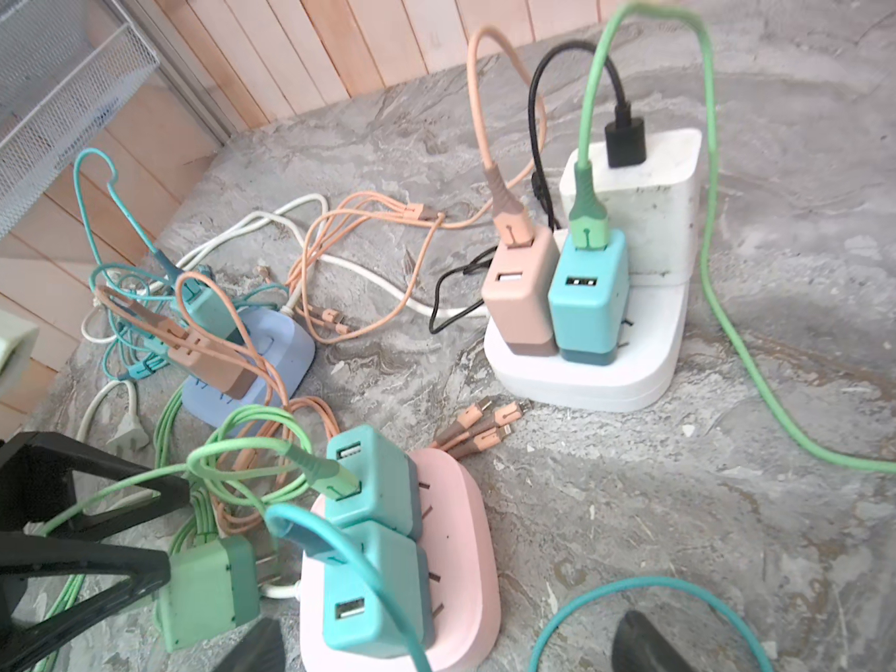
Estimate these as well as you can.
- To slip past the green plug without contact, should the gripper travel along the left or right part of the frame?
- right
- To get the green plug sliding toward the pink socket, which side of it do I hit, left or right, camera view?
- left
